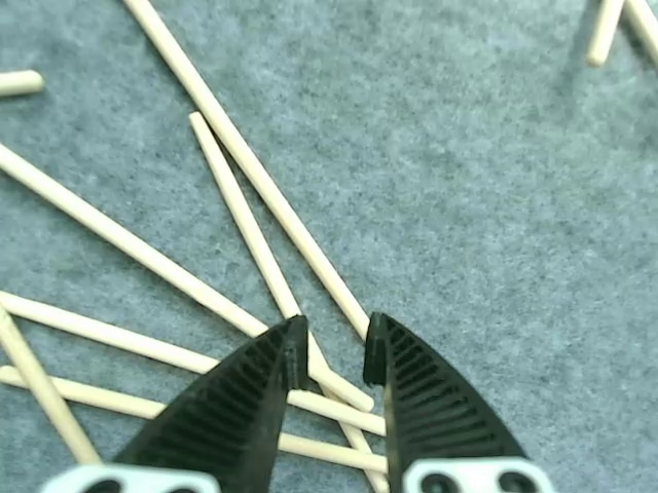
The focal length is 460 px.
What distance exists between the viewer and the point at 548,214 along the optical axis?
159 millimetres

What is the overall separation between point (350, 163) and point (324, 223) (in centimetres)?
2.1

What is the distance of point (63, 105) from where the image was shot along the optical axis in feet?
0.45

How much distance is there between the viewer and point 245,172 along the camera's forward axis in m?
0.14

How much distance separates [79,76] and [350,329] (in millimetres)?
114

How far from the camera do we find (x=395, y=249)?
6.13 inches

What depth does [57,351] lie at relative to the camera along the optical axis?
5.90 inches

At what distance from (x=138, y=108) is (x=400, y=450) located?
11.9 centimetres

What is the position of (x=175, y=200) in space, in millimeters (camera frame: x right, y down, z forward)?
(-51, -15, 145)

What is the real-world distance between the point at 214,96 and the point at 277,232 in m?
0.05

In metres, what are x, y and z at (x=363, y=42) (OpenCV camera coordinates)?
(0.007, -0.063, 0.142)

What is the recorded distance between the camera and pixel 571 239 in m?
0.16

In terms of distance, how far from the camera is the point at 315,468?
168 mm

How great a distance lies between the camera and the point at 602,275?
166mm

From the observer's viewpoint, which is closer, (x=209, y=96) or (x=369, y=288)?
(x=209, y=96)

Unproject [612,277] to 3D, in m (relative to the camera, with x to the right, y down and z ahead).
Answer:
(0.097, 0.011, 0.167)

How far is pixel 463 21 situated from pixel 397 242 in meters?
0.07

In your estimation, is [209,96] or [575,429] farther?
[575,429]

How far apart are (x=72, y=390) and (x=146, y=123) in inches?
3.45

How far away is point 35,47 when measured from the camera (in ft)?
0.43
